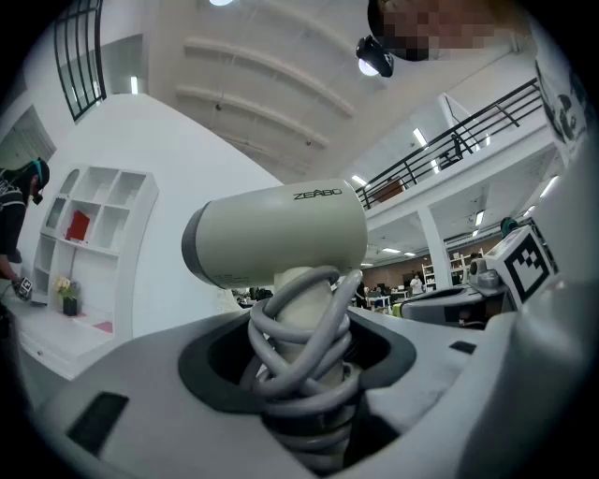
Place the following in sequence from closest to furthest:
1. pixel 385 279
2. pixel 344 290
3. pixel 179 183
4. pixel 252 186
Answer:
pixel 344 290 → pixel 179 183 → pixel 252 186 → pixel 385 279

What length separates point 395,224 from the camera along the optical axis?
2901 millimetres

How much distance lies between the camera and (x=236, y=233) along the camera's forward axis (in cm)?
9.7

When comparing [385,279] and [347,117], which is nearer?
[347,117]

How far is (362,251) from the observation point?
3.72 inches

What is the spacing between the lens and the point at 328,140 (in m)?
4.429

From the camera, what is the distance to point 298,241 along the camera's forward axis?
94 mm

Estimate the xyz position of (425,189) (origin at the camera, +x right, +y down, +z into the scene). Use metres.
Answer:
(2.408, -0.954, 2.095)

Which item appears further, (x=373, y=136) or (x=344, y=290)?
(x=373, y=136)

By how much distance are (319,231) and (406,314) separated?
16.8cm

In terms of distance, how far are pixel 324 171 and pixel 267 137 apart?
2.451 m

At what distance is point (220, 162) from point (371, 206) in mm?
3494

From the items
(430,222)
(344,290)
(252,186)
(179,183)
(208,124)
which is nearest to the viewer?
(344,290)

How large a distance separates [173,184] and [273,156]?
14.770 ft

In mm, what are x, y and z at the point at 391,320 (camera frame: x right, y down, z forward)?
(57, 51, 72)

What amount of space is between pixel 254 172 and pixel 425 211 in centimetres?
296.9

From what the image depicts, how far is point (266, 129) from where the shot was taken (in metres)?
3.969

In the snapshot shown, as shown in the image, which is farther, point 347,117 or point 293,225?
point 347,117

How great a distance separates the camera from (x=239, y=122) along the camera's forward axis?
3612 millimetres

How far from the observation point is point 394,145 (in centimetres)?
362.7

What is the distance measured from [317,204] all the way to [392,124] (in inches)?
206.87

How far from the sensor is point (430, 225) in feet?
6.653

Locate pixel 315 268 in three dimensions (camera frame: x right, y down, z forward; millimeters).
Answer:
(11, 19, 93)
